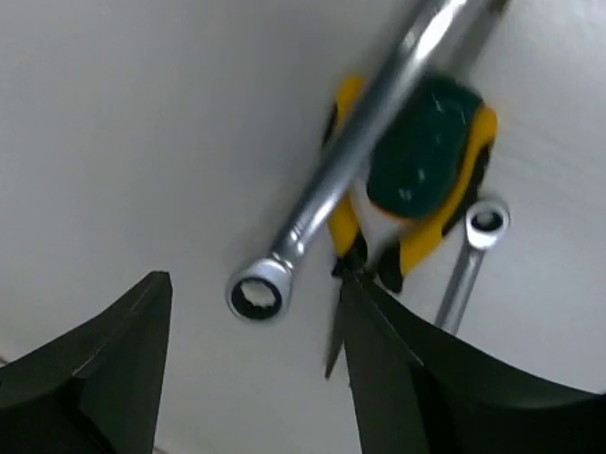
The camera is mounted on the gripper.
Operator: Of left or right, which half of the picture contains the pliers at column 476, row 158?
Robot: right
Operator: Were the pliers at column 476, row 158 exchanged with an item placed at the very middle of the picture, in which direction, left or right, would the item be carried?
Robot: right
